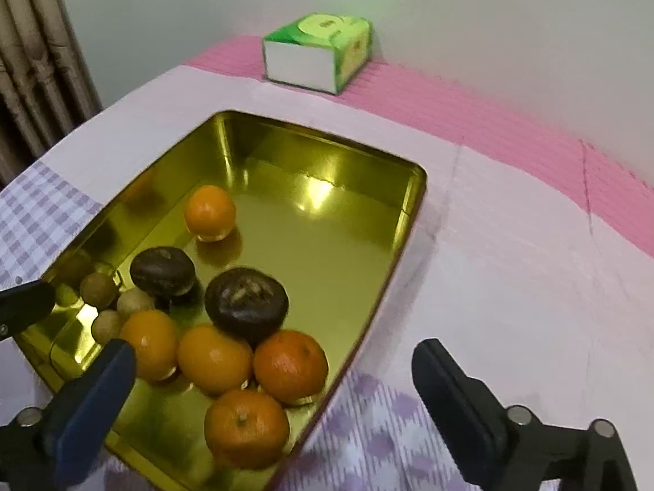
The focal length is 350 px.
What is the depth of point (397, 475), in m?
0.144
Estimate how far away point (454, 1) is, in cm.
30.1
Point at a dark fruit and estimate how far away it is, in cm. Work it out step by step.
Position in the image: (246, 302)
Opposite edges: (209, 284), (282, 322)
Apparent span = √((282 − 209)² + (322 − 284)²) = 82 px
True span ≈ 4.1 cm
Depth = focal length × true span / apparent span = 350 × 4.1 / 82 = 17.5 cm
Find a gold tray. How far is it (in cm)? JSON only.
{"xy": [328, 207], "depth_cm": 25.8}
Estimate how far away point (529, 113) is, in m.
0.333
